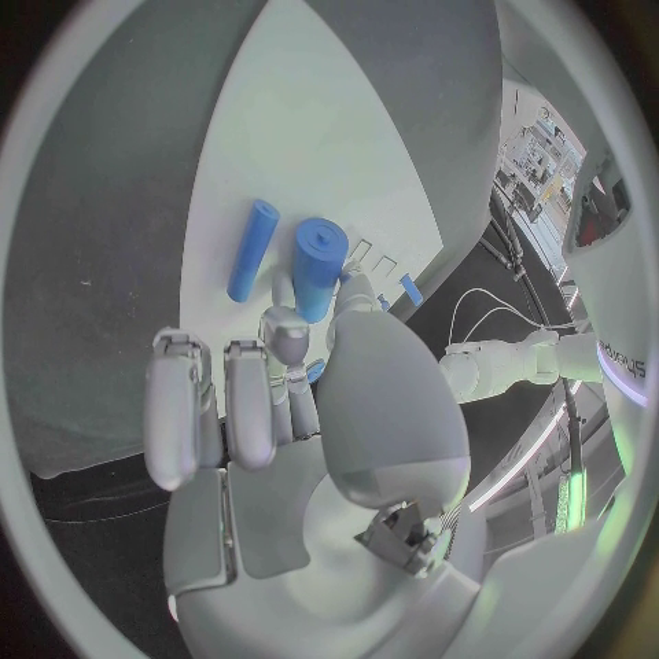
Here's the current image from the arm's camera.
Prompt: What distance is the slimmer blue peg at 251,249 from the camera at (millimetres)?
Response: The slimmer blue peg at 251,249 sits about 88 mm away.

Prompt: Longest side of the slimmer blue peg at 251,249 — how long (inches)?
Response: That's around 2 in.

